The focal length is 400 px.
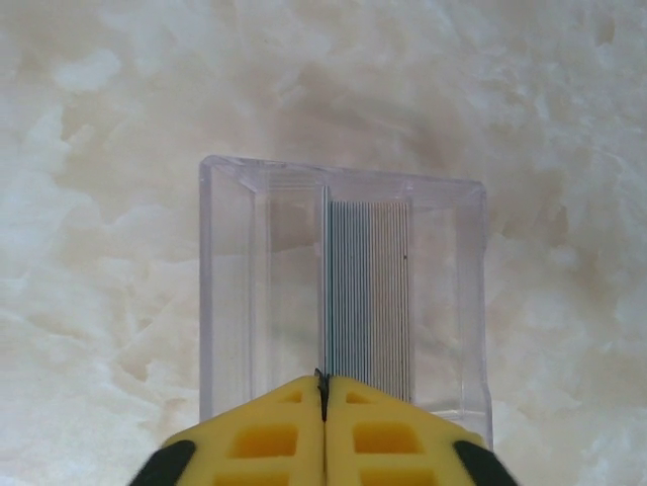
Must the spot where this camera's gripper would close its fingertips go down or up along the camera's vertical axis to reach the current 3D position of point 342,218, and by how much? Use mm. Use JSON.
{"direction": "up", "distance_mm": 47}

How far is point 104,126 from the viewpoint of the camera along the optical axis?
0.530 ft

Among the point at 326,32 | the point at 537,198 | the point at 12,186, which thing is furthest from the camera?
the point at 537,198

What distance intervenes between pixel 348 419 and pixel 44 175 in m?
0.155

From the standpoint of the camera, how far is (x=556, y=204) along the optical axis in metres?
0.207

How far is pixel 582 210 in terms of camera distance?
0.210 meters

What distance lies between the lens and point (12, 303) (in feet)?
0.497

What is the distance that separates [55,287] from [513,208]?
21.0cm

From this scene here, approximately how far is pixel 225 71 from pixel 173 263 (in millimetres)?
86

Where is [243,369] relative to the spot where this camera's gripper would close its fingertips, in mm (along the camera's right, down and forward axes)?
(-35, 16, 75)

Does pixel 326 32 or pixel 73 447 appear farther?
pixel 326 32

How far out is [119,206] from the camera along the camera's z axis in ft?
0.530

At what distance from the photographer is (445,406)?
0.188m

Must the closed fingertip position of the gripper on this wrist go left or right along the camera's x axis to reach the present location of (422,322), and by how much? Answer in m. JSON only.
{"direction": "right", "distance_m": 0.046}

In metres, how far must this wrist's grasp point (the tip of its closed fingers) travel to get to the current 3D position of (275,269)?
0.087

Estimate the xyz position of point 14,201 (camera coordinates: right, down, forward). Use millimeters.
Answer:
(-121, -18, 153)

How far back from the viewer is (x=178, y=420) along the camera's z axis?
0.532ft

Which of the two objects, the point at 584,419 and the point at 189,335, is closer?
the point at 189,335

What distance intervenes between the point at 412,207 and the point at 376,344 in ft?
0.220

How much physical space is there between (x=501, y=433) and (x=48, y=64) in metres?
0.260

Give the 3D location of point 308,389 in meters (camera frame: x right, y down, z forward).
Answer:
(-0.003, 0.029, 0.082)

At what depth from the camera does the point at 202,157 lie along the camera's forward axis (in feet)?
0.556

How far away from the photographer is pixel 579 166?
0.693 ft

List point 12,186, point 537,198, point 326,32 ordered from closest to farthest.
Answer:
1. point 12,186
2. point 326,32
3. point 537,198

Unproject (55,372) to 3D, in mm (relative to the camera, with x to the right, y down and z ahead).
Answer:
(-105, 49, 153)

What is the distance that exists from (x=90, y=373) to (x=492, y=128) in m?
0.214

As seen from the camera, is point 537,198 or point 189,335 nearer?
point 189,335
